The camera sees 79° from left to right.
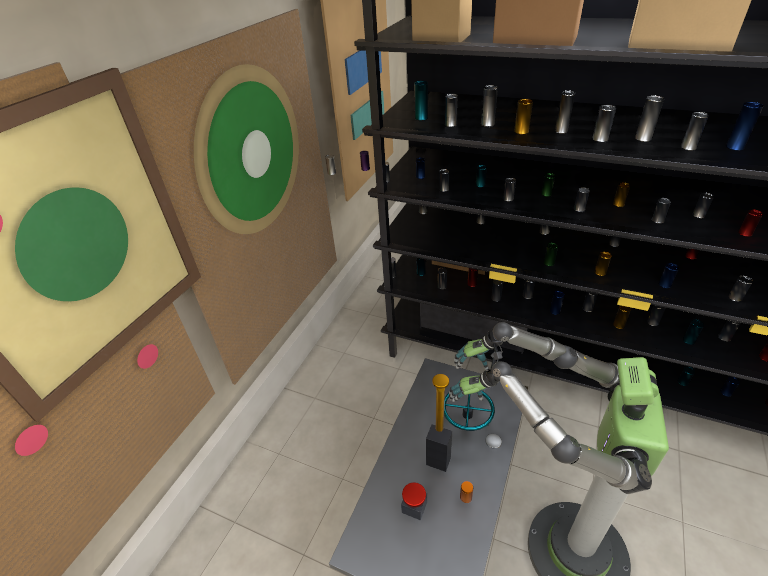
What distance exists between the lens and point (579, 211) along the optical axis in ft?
8.611

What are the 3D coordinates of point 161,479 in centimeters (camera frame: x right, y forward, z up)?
(-133.2, 278.9, -114.7)

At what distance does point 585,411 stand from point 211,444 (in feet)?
8.509

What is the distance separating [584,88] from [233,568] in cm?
348.4

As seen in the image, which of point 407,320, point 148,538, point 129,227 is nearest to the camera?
point 129,227

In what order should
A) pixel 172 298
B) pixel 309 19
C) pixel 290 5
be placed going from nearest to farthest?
pixel 172 298 < pixel 290 5 < pixel 309 19

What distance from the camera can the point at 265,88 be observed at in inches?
102.43

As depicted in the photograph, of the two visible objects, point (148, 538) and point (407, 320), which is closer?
point (148, 538)

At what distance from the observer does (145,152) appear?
1.982m

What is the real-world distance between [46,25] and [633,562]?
373.4cm

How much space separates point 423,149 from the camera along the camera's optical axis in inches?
133.62

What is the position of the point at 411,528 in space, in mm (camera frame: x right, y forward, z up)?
(119, 2019, -1042)

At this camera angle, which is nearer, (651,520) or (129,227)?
(129,227)

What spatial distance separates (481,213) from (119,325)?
194.3cm

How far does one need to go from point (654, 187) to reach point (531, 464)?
1.900 meters

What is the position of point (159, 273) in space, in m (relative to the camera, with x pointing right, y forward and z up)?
(-1.061, 2.202, 0.069)

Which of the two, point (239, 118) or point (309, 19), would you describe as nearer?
point (239, 118)

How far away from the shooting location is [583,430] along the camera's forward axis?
10.636 ft

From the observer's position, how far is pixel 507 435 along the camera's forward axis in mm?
2335

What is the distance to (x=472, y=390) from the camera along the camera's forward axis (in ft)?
5.821

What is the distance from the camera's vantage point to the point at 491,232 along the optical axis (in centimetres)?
323.0

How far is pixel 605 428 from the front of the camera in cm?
190.9

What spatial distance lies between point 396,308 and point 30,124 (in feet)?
9.084
